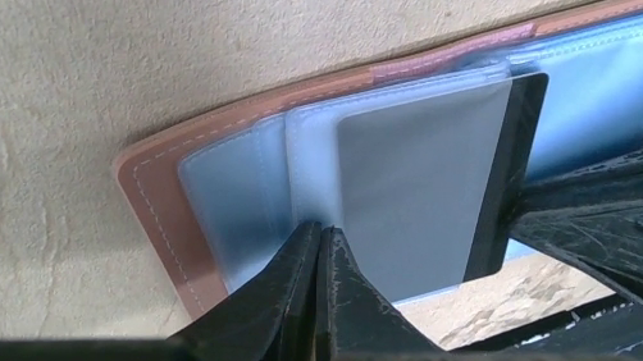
How far must the jaws travel forward to reach the level of the card holder near x=618, y=71 in centimetres? 3.4
hand lined up w/ the card holder near x=618, y=71 to within 5 centimeters? (Y/N) N
